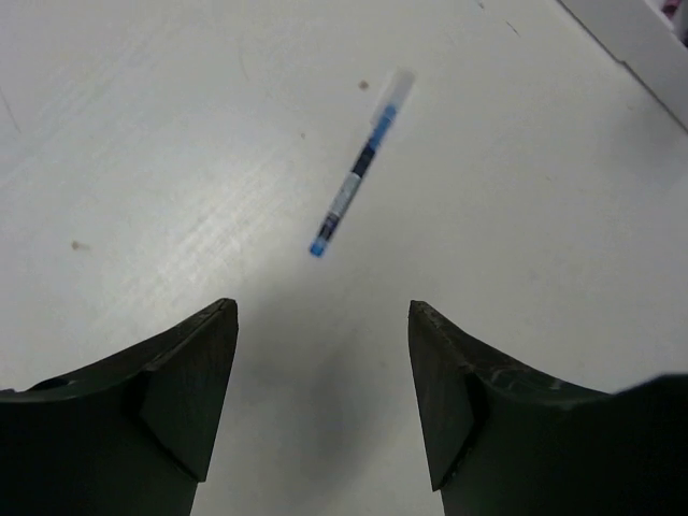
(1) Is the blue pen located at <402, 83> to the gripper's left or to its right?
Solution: right
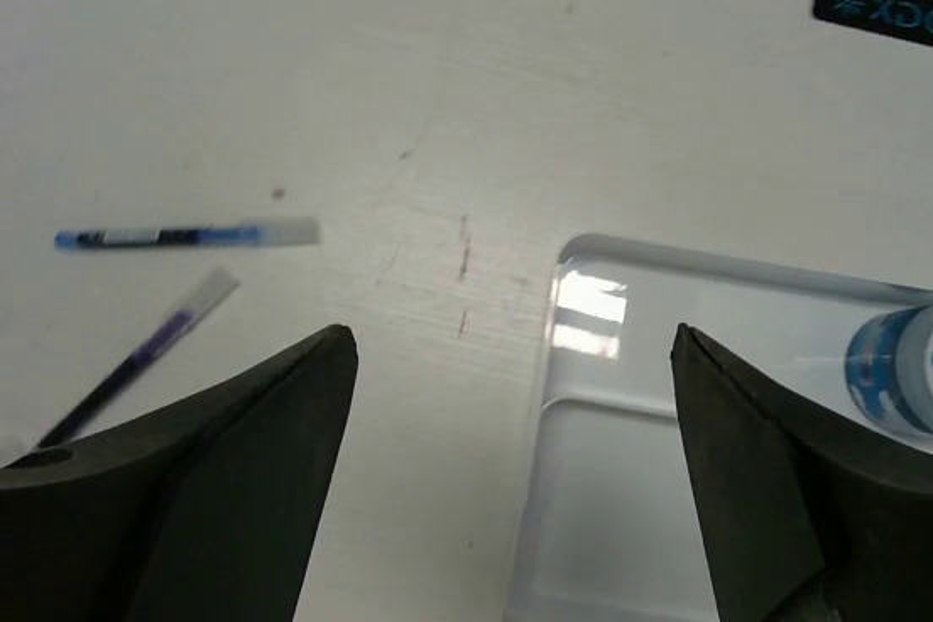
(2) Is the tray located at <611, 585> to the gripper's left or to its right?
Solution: right
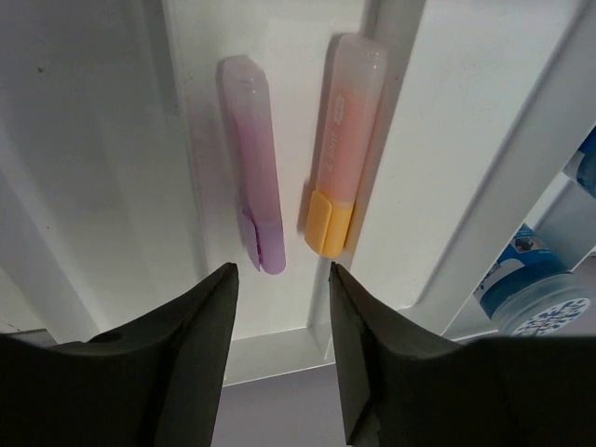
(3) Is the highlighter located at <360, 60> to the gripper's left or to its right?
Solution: right
